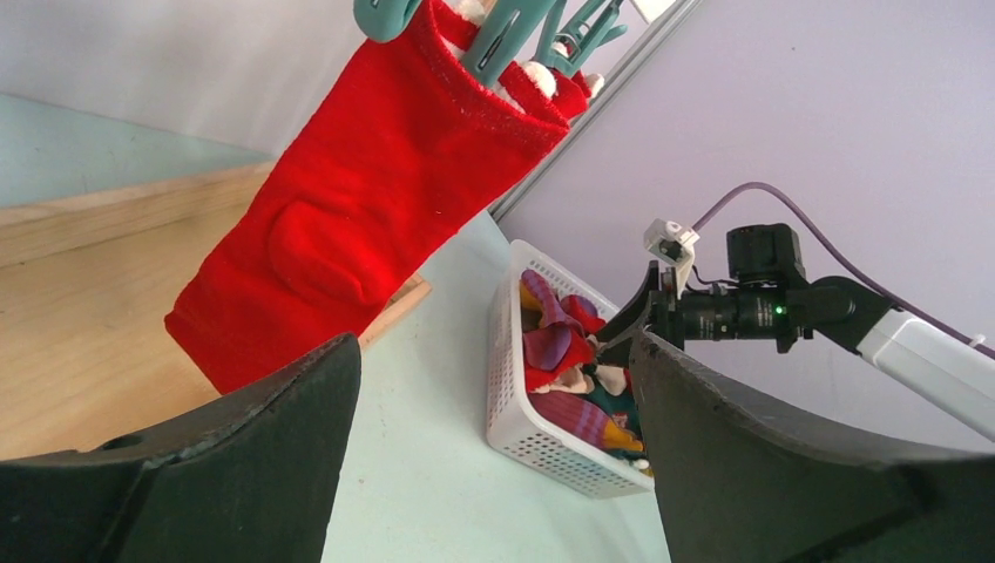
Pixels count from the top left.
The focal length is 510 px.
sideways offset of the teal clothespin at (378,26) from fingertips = left 3.8 centimetres
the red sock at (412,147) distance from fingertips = 10.2 centimetres
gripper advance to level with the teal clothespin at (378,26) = 8.7 centimetres
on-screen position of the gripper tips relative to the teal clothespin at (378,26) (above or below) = below
